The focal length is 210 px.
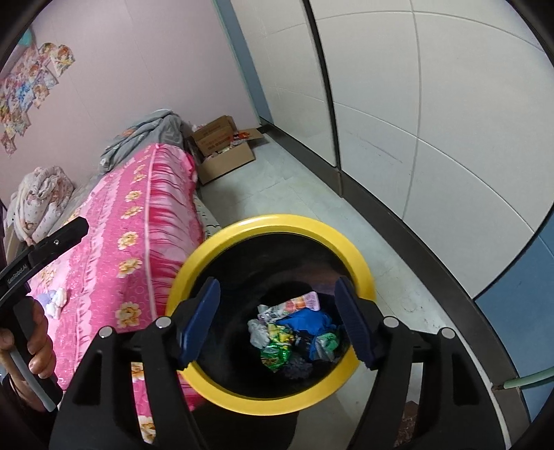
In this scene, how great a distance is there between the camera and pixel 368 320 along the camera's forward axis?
7.7 centimetres

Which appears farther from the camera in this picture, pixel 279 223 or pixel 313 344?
pixel 313 344

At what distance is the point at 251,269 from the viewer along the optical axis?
37.3cm

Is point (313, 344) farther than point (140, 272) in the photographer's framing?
Yes

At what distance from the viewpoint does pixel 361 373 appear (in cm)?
50.1

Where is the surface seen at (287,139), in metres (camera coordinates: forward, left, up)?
(1.336, -0.062, 0.568)

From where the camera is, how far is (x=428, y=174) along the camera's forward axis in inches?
17.01

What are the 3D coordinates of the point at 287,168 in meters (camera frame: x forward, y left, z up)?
(1.349, -0.056, 0.364)

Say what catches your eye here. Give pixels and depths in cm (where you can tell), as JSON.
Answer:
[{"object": "purple tissue", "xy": [51, 299]}, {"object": "open cardboard box", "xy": [221, 152], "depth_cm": 144.8}]

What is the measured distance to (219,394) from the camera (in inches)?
6.65

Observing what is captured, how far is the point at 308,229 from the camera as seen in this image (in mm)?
295

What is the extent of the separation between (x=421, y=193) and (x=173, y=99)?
172.0 cm

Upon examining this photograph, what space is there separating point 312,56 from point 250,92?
109.3 cm

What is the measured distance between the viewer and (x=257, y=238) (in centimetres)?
33.2

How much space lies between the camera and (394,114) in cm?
43.5

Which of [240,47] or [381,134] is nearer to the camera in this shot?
[381,134]

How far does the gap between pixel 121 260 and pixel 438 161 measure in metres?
0.697

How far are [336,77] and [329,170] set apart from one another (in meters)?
0.507
